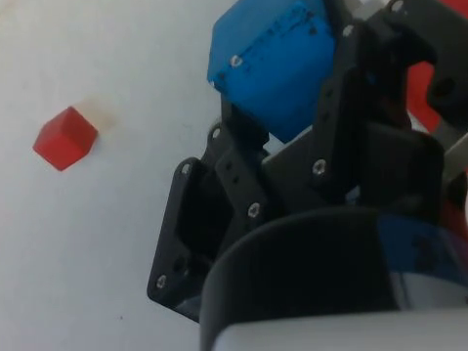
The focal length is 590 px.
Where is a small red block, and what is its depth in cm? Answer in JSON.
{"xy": [65, 140], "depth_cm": 41.7}
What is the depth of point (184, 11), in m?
0.381
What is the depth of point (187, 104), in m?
0.423
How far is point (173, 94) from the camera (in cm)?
42.0
